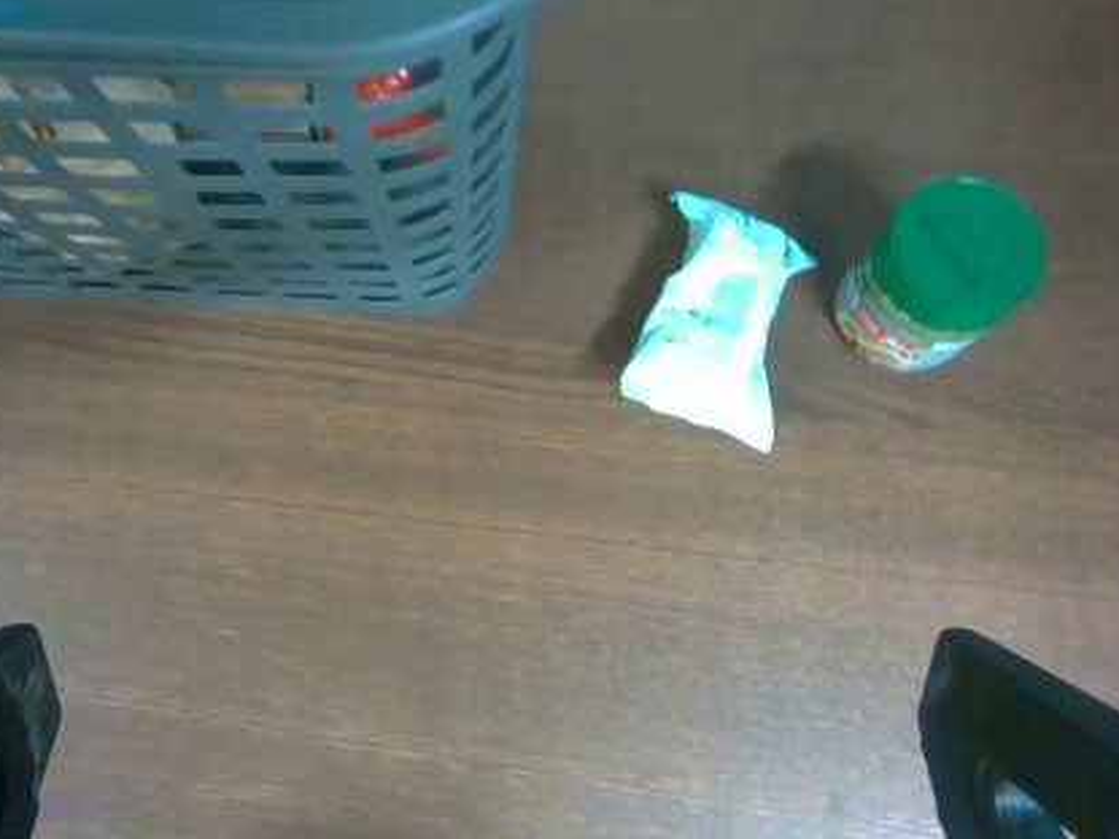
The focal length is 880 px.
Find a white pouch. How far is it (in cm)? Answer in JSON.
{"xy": [694, 370], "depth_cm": 41.2}
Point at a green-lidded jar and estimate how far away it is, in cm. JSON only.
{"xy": [950, 271], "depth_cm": 37.2}
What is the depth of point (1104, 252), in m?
0.46
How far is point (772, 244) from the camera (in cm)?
43.5
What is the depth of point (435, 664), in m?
0.41
